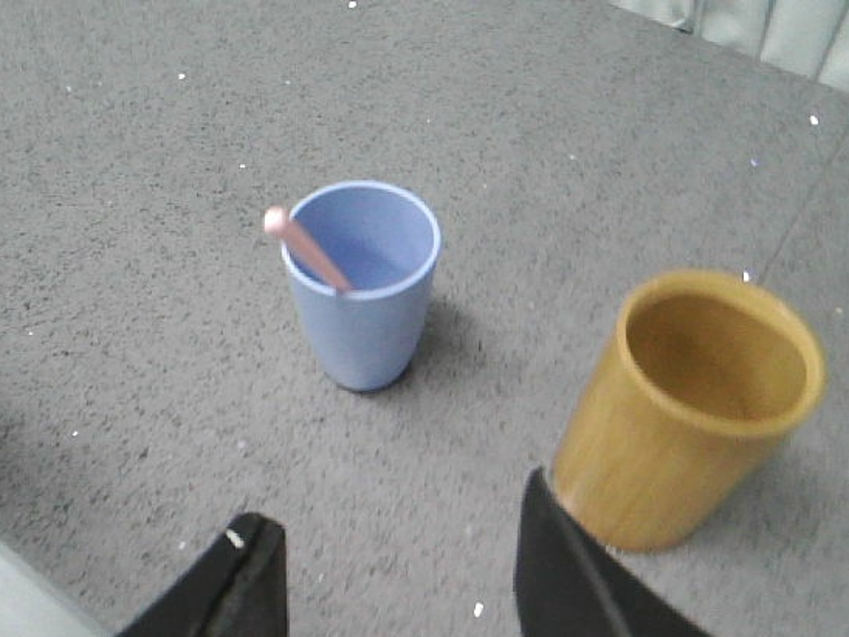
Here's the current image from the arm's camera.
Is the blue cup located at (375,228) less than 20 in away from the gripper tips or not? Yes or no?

Yes.

